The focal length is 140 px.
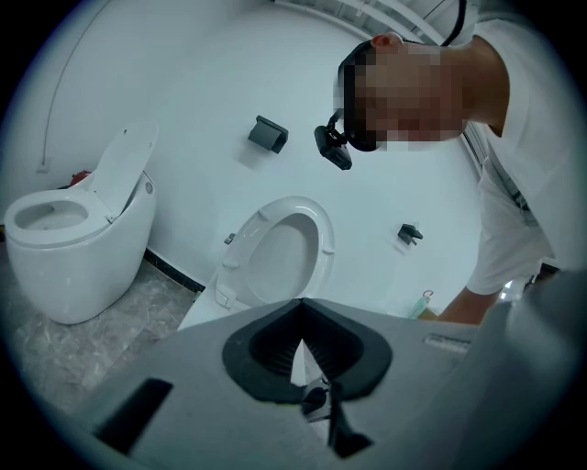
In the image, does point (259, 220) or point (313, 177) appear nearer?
point (259, 220)

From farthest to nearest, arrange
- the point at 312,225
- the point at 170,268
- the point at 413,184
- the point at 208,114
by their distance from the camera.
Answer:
the point at 413,184 → the point at 170,268 → the point at 208,114 → the point at 312,225

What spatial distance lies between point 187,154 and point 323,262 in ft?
3.093

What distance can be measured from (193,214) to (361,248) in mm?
1076

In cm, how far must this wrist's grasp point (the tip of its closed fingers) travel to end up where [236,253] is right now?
36.1

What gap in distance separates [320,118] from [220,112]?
0.599 m

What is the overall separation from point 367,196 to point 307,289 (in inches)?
26.90

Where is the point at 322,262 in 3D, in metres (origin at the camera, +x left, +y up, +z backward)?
(-0.090, -0.109, -0.476)

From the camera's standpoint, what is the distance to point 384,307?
101.5 cm

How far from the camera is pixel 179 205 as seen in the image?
67.8 centimetres

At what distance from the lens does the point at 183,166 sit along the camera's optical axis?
641 millimetres

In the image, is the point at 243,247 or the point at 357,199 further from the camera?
the point at 357,199

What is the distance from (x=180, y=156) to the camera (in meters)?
0.624

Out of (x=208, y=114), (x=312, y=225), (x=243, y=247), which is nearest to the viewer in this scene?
(x=243, y=247)

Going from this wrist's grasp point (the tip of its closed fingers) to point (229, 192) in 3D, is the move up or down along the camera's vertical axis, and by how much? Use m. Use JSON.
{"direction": "up", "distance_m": 0.274}

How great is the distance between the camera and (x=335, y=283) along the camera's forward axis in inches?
35.19

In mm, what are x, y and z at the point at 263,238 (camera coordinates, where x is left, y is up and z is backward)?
(108, -21, -445)

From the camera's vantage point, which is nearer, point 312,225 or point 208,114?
point 312,225

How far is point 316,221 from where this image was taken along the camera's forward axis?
0.483 m

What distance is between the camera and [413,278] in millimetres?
1002

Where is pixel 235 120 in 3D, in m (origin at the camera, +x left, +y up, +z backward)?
(0.354, 0.641, -0.632)

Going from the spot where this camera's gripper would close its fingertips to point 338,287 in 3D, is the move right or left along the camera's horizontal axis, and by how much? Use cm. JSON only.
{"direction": "right", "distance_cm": 28.6}

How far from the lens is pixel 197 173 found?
0.663 meters

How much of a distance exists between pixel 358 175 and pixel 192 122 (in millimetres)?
1079

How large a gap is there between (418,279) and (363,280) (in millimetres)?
673

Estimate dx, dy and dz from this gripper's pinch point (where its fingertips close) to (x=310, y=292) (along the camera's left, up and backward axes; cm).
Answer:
(-4.0, -15.8, -34.9)

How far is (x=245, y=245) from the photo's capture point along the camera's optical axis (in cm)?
42.1
